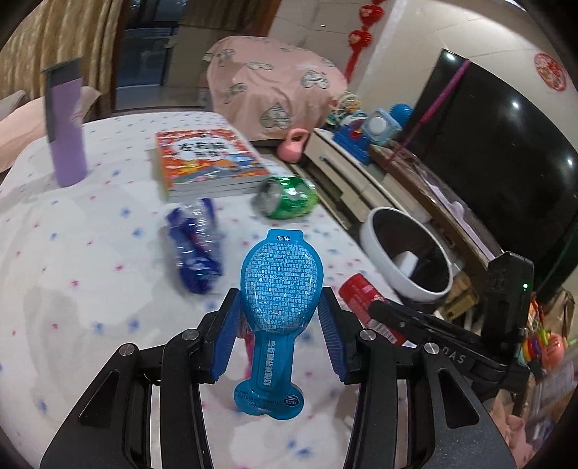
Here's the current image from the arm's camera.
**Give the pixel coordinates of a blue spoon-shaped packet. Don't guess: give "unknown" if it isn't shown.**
(280, 288)

